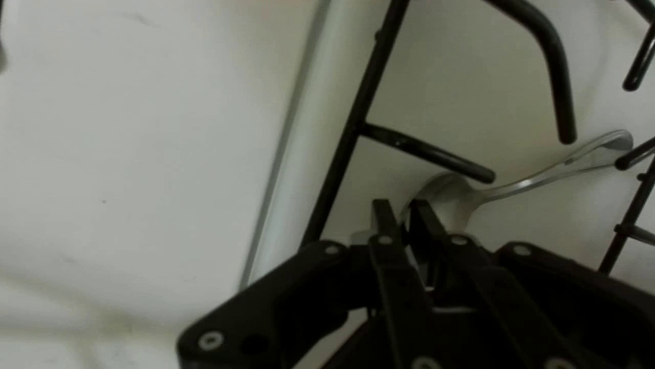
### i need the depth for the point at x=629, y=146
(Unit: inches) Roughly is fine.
10 in.

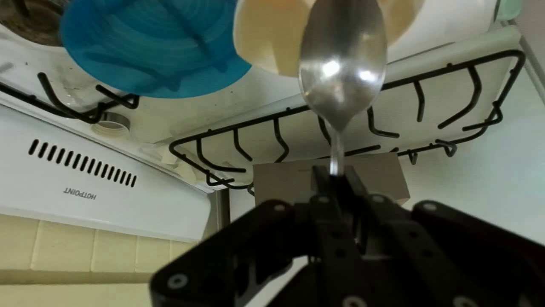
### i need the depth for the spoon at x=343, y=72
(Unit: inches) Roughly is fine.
6 in.

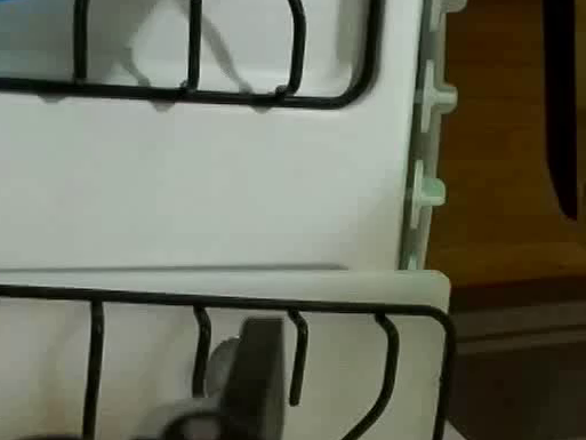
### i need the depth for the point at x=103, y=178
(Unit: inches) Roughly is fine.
19 in.

